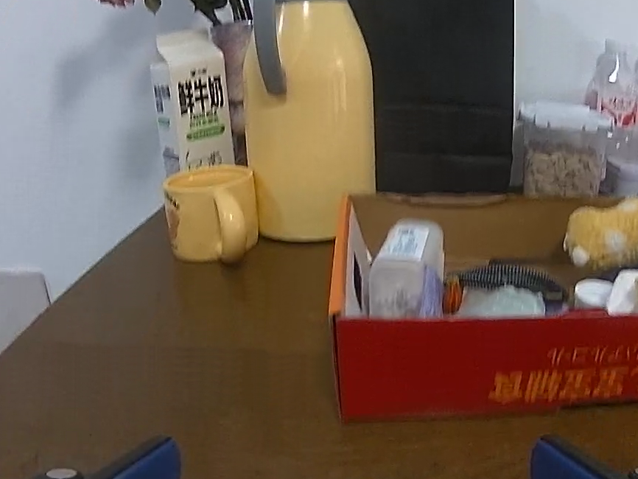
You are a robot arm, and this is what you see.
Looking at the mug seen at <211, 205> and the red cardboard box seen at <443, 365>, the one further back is the mug.
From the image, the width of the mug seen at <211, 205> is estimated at 91 mm.
